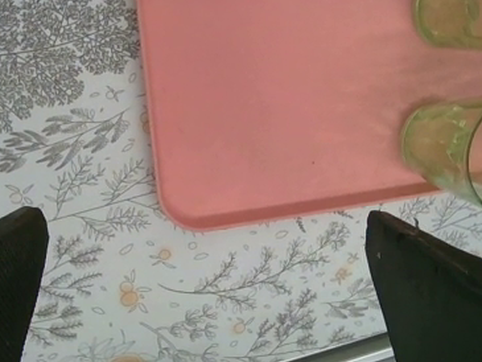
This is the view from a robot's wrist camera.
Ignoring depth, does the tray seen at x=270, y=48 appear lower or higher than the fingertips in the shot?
In the shot, the tray seen at x=270, y=48 appears higher than the fingertips.
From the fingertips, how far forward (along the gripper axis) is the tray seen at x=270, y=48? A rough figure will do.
Along where the gripper points, the separation between its tips and the tray seen at x=270, y=48 is 0.23 m.
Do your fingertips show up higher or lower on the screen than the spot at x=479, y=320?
In the photo, the fingertips appear higher than the spot at x=479, y=320.
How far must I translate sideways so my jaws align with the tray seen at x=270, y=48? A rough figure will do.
In the left-right direction, the tray seen at x=270, y=48 is displaced from the claw by 0.05 m to the right.
